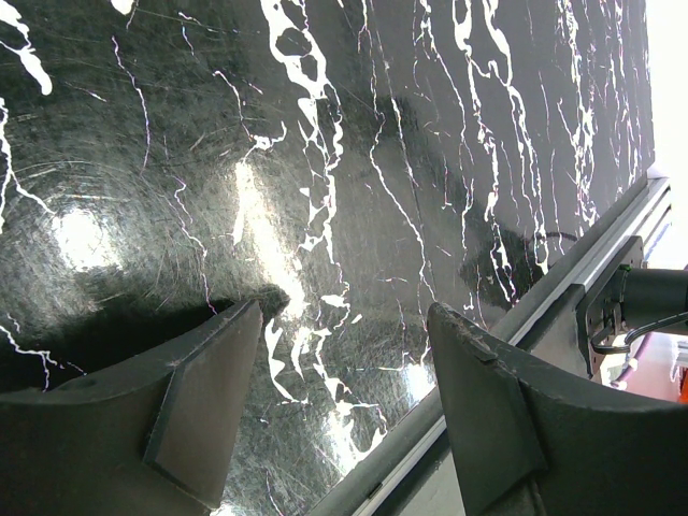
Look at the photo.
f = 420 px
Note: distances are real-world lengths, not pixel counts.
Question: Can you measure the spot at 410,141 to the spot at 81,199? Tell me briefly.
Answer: About 15.0 centimetres, straight-line.

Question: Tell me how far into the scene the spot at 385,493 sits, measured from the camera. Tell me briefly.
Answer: Depth: 22.0 centimetres.

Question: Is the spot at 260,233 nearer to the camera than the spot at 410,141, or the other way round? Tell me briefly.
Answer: Pretty sure it's the spot at 260,233.

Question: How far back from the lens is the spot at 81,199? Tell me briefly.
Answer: About 11.6 centimetres from the camera.

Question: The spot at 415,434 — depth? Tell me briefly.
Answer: Depth: 23.7 centimetres.

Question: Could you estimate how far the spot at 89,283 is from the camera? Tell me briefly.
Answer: Maybe 11.9 centimetres.

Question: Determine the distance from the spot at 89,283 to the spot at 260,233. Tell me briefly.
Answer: My estimate is 5.8 centimetres.

